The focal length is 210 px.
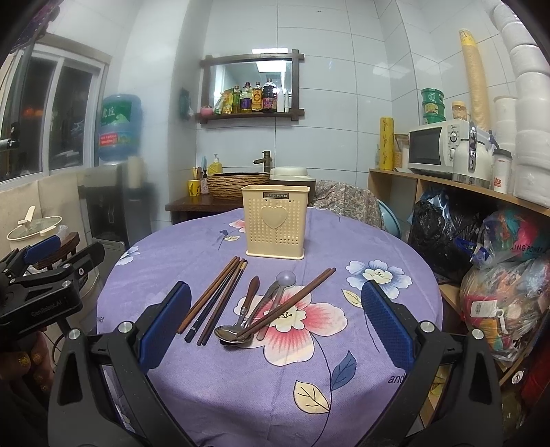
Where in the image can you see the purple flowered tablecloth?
(213, 378)

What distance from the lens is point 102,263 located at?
0.962m

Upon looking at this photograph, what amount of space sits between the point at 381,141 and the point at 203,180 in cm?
121.5

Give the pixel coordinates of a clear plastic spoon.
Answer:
[285, 279]

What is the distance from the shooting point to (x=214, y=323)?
26.5 cm

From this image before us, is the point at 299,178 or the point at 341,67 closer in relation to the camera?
the point at 299,178

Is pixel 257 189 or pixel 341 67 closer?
pixel 257 189

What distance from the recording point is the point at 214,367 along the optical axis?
0.630ft

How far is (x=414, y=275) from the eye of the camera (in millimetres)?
369

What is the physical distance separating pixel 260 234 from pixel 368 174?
126.2 centimetres

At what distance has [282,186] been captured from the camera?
48.0 centimetres

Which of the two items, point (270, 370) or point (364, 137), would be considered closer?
point (270, 370)

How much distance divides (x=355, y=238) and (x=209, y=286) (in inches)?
16.45

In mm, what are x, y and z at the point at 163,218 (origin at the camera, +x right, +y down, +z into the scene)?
(-687, -19, 1170)

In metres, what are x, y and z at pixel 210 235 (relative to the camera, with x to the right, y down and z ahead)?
(-0.190, 0.039, 0.595)

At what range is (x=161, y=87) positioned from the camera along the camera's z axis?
0.945 metres

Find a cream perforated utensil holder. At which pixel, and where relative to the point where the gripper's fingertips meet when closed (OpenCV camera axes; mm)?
[275, 225], offset (-1, -30, 321)

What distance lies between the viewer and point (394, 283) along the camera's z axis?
355 mm

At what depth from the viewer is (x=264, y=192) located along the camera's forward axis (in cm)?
43.1

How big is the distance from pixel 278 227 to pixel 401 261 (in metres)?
0.303
